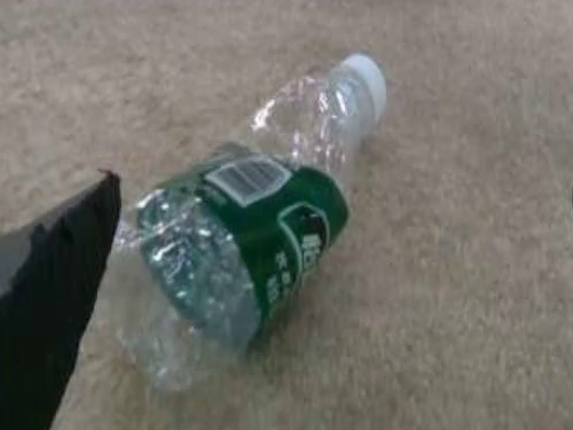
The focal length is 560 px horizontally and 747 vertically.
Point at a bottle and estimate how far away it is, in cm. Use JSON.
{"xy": [221, 242], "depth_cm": 20.4}
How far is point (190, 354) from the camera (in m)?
0.20
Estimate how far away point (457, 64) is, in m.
0.40
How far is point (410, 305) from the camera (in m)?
0.26
